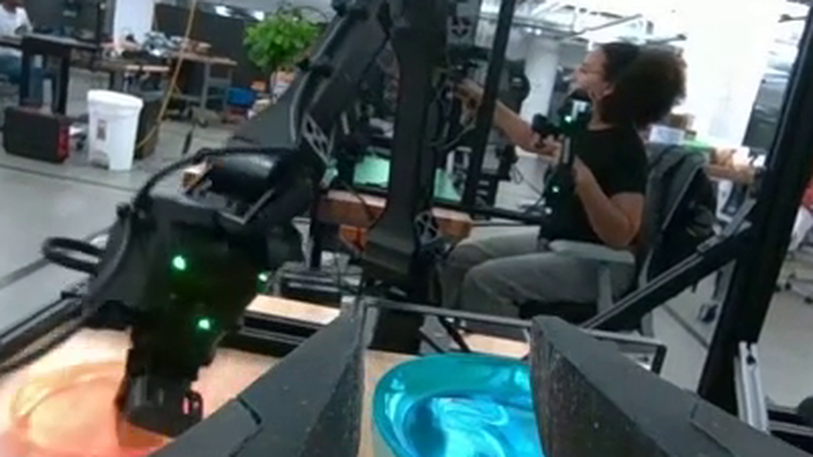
In the eye-in-hand camera, how far vertically is the glossy teal plate near column 451, row 441 from the gripper's approach line?
A) up 15.9 centimetres
B) down 15.9 centimetres
B
How much further along its pointing direction must the tool tip go to reach the level of the glossy teal plate near column 451, row 441?
A) 38.8 centimetres
B) 18.1 centimetres
B
